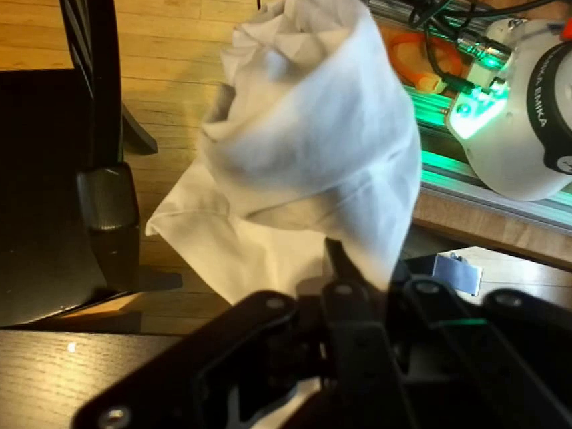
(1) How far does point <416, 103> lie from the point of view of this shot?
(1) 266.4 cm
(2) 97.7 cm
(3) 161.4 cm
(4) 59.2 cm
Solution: 4
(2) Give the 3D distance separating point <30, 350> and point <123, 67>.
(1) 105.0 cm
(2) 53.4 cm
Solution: 1
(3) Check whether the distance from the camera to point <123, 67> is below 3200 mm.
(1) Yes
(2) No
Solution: 1
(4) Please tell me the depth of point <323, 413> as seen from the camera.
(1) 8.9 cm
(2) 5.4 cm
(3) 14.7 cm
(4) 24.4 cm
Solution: 1
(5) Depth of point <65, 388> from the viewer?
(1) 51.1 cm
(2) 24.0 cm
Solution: 1
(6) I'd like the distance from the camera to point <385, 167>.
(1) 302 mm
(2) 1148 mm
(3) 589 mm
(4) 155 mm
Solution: 4
